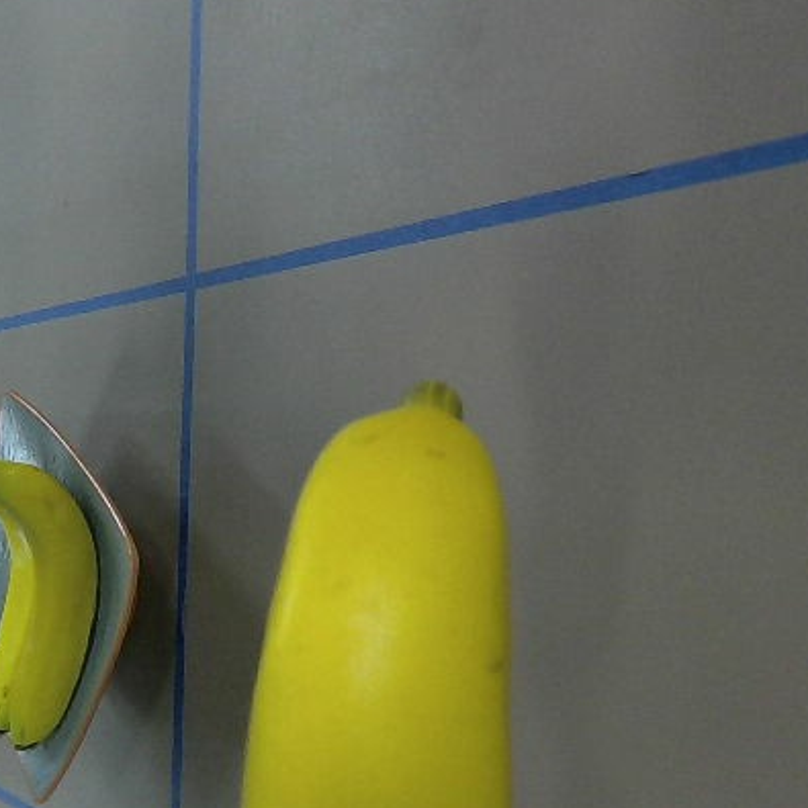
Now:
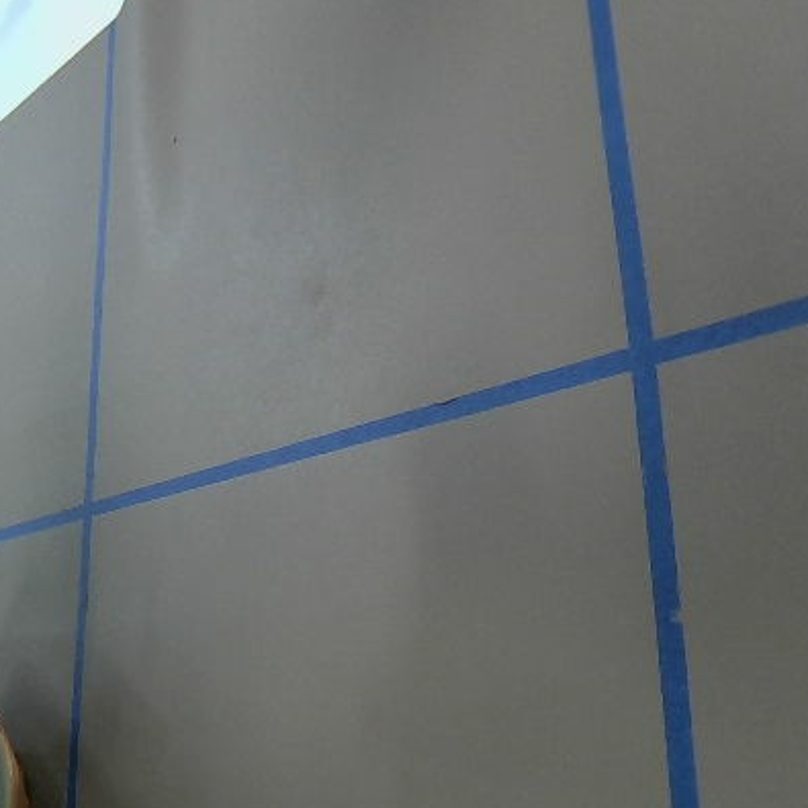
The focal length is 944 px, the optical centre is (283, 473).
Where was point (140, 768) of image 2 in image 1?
[256, 550]
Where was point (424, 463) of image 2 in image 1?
[604, 245]
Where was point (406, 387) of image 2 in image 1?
[586, 154]
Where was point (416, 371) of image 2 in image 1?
[601, 134]
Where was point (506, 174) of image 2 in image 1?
out of view
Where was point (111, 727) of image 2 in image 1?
[223, 508]
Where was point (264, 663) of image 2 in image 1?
hidden
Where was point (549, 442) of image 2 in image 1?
[768, 227]
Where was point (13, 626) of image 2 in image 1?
[111, 401]
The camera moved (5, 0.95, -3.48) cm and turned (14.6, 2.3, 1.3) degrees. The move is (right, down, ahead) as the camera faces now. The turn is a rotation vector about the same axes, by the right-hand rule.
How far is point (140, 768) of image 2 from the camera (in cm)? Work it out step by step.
In image 1: (256, 550)
Lens distortion: small
Without the rotation = (256, 550) rotated by (-14.6, -2.3, -1.3) degrees = (220, 804)
Parallax in x = 220 - 140 = 80 px
Pixels from centre = 220 - 283 = -63 px
Depth = (focal length * move right - pixels from centre * move ahead) / parallax = (944 * 5 - (-63) * (-3.48)) / 80 = (4720 - 219.24) / 80 = 4500.76 / 80 = 56.3 cm
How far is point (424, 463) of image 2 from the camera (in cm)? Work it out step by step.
In image 1: (604, 245)
Lens distortion: small
Without the rotation = (604, 245) rotated by (-14.6, -2.3, -1.3) degrees = (551, 485)
Parallax in x = 551 - 424 = 127 px
Pixels from centre = 551 - 283 = 268 px
Depth = (focal length * move right - pixels from centre * move ahead) / parallax = (944 * 5 - 268 * (-3.48)) / 127 = (4720 - (-932.64)) / 127 = 5652.64 / 127 = 44.5 cm
